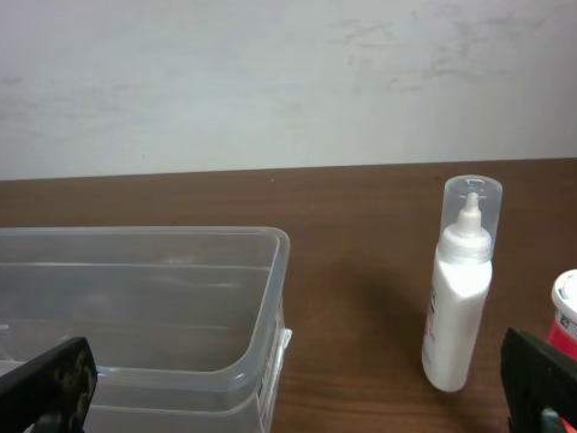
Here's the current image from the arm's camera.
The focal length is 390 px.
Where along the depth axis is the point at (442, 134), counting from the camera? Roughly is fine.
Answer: 58 cm.
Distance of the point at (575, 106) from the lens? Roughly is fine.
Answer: 55 cm.
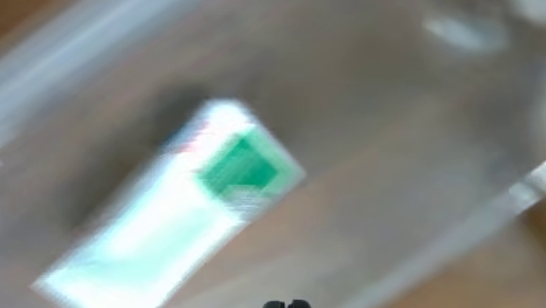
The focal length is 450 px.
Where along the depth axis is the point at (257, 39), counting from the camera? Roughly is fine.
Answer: 23 cm.
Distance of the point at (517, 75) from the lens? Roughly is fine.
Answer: 25 cm.
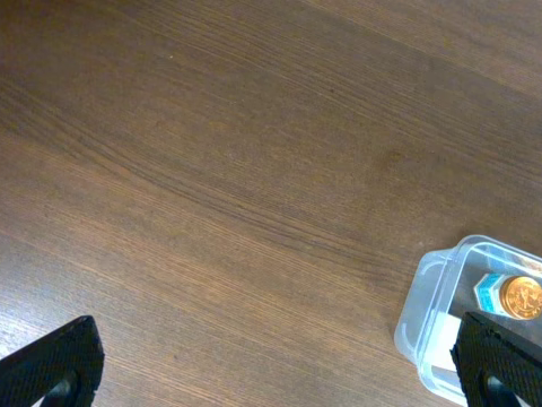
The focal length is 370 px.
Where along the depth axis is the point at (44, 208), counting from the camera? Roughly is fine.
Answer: 40 cm.
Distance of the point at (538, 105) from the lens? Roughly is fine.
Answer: 42 cm.
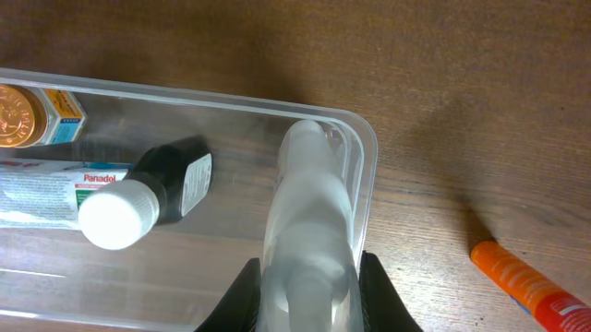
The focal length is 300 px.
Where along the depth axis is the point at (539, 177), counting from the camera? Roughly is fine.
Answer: 25 cm.
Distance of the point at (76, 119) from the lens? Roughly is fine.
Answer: 22 cm.
